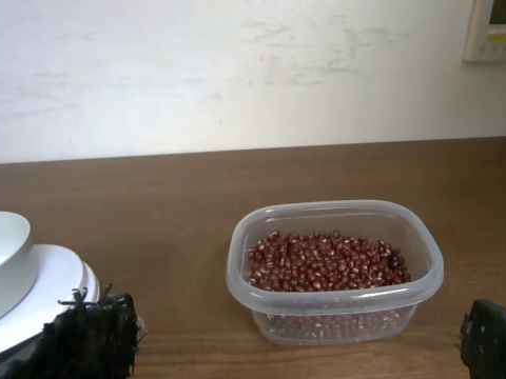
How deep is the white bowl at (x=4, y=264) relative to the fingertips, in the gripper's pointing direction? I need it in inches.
about 4.9 inches

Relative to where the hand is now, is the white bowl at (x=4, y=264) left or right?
left

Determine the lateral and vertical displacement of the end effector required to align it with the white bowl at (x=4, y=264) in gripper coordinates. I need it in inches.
left: 8.5 inches / down: 3.1 inches

